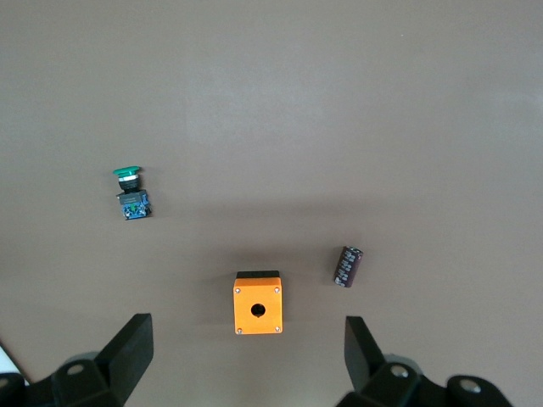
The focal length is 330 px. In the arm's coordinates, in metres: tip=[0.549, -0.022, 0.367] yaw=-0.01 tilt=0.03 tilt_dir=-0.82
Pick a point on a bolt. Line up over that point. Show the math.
Bolt: at (468, 385)
Going straight down, the gripper lands at: (260, 210)
Error right in the image ≈ 0.066 m
Error up in the image ≈ 0.014 m, ignoring height (the point only appears below the landing spot because of the viewpoint)
Image right, in the arm's axes = (cos(yaw), sin(yaw)) = (cos(-0.01), sin(-0.01)) = (1.000, -0.010)
Image up, in the arm's axes = (-sin(yaw), cos(yaw)) = (0.010, 1.000)
Move = error right · image right + error up · image up = 0.066 · (1.000, -0.010) + 0.014 · (0.010, 1.000) = (0.066, 0.013) m
Goal = tip + move = (0.549, -0.022) + (0.066, 0.013) = (0.615, -0.009) m
Length of the move = √(0.066² + 0.013²) = 0.067 m
Lined up before the move (within 0.02 m)? 0.067 ≥ 0.02, so no
